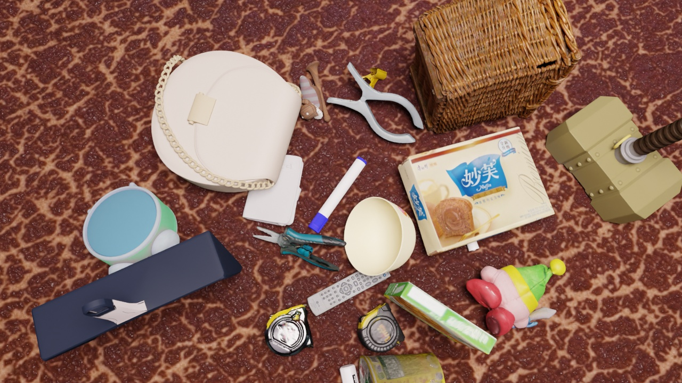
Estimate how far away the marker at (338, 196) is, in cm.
79.8
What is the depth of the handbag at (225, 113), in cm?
76.9
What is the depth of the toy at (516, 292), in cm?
74.6
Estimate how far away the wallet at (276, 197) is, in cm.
79.4
